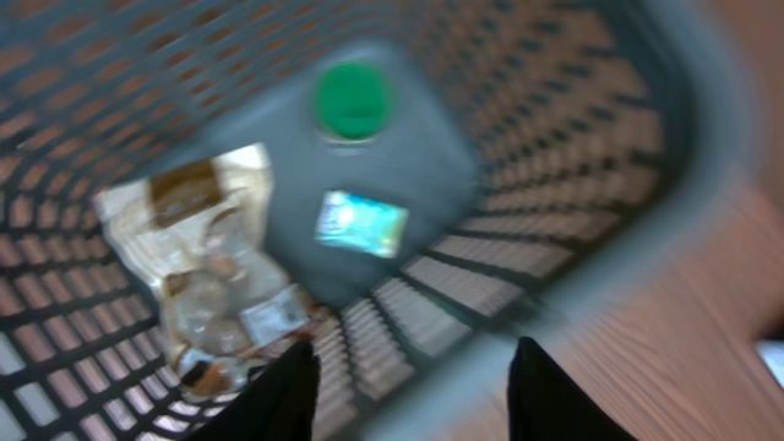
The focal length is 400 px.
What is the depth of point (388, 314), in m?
0.313
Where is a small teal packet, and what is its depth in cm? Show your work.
Location: (361, 223)
Edge pixels: (354, 250), (368, 198)
Span in pixels = √((368 - 354)² + (250 - 198)²) = 54 px
Actual span ≈ 5.3 cm
Distance from the camera = focal length · actual span / span in pixels = 400 · 5.3 / 54 = 39.3 cm
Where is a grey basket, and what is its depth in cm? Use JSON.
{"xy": [576, 135], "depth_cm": 29.1}
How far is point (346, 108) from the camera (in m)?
0.349
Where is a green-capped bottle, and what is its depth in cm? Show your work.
Location: (353, 101)
Edge pixels: (312, 101), (393, 101)
Span in pixels = 393 - 312 = 81 px
Actual span ≈ 7.1 cm
Distance from the camera = focal length · actual span / span in pixels = 400 · 7.1 / 81 = 35.1 cm
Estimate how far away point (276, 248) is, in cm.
40.9
